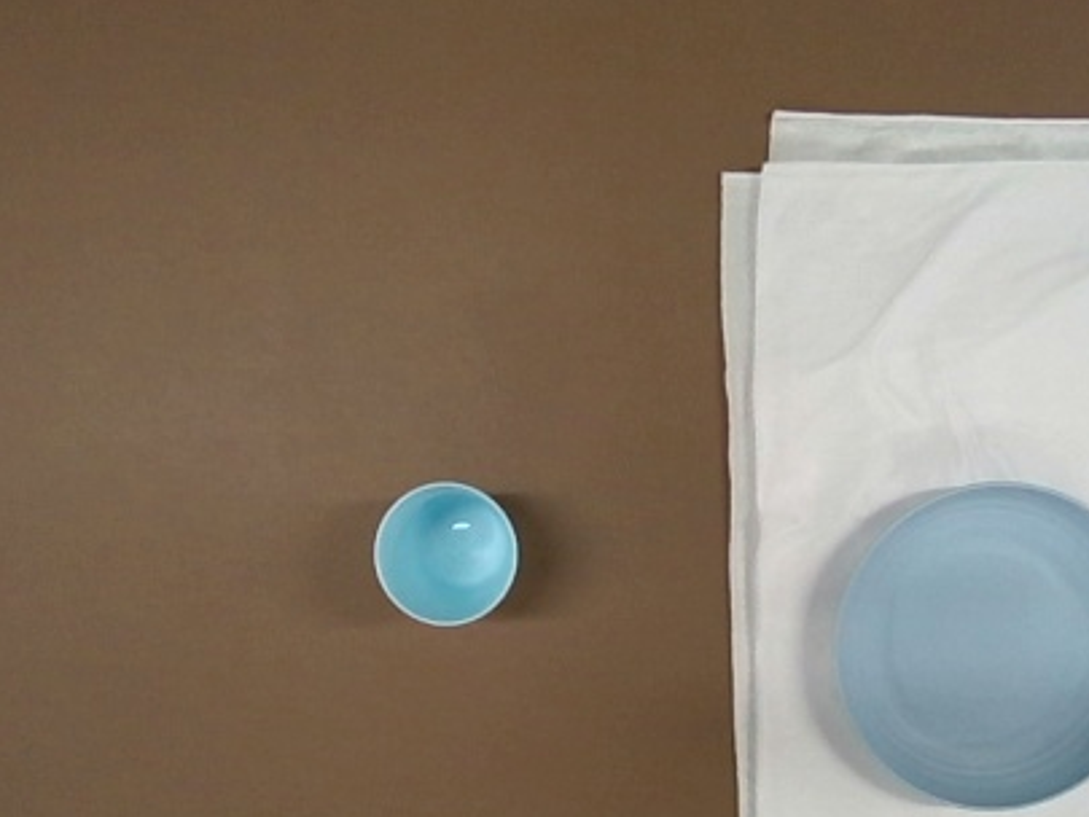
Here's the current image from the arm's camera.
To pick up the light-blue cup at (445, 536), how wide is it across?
Roughly 8.1 cm.
